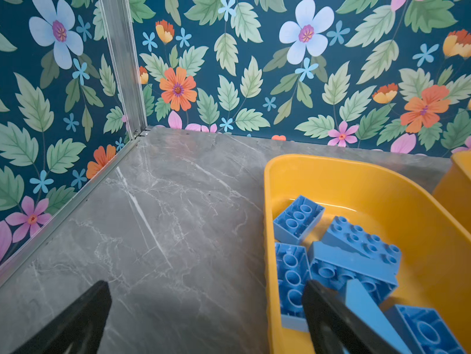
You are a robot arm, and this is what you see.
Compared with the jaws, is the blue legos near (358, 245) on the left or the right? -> Right, that's it.
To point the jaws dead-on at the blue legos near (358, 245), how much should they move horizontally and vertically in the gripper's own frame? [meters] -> Move 0.154 meters right and 0.057 meters down.
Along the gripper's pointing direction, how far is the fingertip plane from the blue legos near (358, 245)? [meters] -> 0.087 meters forward.
